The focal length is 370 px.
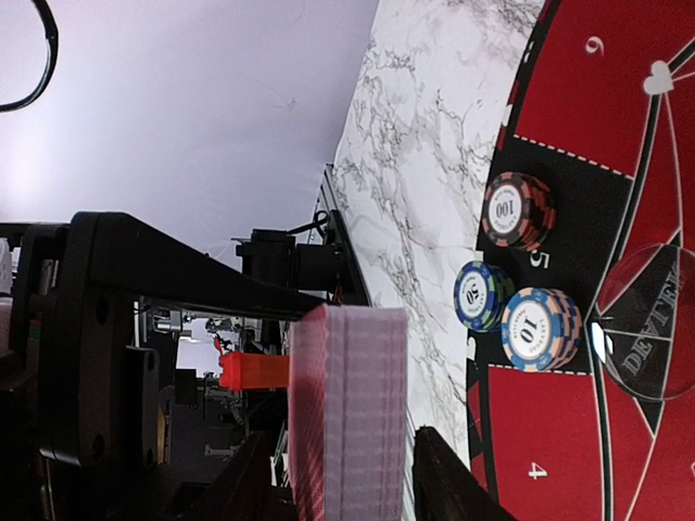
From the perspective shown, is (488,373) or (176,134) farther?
(176,134)

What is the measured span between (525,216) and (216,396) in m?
3.358

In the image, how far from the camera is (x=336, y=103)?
1.874 ft

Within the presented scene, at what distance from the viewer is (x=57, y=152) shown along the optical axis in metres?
0.527

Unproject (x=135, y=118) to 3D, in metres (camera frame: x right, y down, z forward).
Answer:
(-0.333, -0.227, 0.524)

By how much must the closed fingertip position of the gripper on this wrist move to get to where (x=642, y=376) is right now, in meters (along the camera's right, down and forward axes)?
(0.117, -0.005, 0.014)

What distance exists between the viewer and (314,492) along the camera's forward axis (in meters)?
0.070

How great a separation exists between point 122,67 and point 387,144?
42.7 centimetres

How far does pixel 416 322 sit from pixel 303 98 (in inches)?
16.22

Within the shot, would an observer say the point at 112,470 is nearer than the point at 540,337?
Yes

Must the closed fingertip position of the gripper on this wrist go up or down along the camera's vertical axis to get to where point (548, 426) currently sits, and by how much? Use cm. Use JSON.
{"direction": "down", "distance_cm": 3.4}

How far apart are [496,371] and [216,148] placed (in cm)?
55.0

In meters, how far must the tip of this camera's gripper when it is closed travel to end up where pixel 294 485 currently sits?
0.022

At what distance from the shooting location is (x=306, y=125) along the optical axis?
0.591m

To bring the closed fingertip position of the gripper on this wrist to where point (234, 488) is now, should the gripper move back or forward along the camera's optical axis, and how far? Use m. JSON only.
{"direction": "back", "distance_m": 0.029}

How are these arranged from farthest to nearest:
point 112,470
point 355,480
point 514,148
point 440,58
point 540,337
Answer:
point 440,58 → point 514,148 → point 540,337 → point 112,470 → point 355,480

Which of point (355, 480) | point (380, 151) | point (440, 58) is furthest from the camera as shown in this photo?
point (380, 151)

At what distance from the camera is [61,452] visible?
0.227ft

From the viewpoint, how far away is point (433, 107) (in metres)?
0.297

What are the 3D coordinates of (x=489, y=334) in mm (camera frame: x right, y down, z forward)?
(92, 47, 213)

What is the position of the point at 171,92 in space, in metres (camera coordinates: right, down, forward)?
(-0.262, -0.258, 0.509)

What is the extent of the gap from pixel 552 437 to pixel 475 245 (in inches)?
5.17

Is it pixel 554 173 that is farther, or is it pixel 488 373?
pixel 488 373

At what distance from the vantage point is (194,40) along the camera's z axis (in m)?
0.460

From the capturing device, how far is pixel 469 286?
0.695 ft

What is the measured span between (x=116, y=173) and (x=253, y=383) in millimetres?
533

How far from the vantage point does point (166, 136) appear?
21.99 inches
